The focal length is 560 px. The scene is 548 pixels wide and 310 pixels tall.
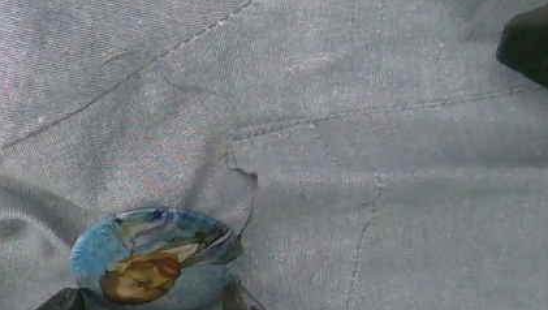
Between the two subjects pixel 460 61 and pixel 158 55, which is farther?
pixel 460 61

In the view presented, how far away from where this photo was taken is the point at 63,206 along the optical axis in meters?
0.135

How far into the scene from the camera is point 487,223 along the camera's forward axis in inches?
6.31

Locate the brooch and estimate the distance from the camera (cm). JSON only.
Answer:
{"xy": [156, 257], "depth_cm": 12.8}

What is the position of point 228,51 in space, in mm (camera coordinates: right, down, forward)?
(-12, -25, 138)

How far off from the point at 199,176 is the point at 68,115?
3.8 centimetres

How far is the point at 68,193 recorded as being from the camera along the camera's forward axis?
0.132 metres

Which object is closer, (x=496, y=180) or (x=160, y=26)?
(x=160, y=26)

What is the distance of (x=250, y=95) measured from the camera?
145mm

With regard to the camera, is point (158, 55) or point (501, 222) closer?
point (158, 55)

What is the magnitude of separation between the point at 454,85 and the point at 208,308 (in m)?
0.088

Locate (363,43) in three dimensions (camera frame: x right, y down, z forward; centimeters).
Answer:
(2.1, -2.7, 14.8)

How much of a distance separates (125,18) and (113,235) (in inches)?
1.93

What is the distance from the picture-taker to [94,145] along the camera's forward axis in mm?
132

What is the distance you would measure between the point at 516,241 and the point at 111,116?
113 millimetres

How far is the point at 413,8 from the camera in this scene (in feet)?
0.485

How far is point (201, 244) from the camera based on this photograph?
129 millimetres

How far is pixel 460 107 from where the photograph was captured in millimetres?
157
